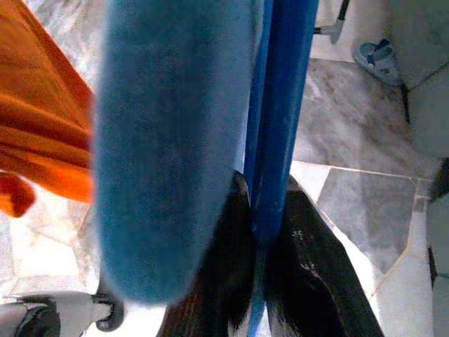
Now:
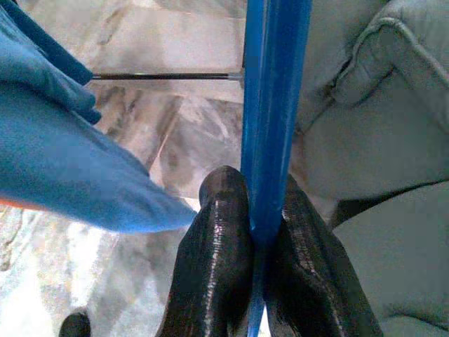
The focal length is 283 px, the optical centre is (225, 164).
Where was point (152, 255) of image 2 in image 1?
hidden
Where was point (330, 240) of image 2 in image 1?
on the gripper
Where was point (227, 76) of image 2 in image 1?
[320, 30]
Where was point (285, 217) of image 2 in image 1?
on the gripper
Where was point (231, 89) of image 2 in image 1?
[321, 45]
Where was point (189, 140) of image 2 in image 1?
hidden
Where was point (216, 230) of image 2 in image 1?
moved
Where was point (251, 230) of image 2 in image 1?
on the gripper
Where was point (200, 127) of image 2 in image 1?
hidden
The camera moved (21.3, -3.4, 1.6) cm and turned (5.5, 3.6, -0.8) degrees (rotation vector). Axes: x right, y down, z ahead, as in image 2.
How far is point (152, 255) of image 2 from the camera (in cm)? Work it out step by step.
Match in image 1: hidden, so can't triangulate
Depth: about 68.3 cm
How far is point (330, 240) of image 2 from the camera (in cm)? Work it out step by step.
Match in image 1: it moves with the camera, so can't triangulate
Depth: about 6.2 cm
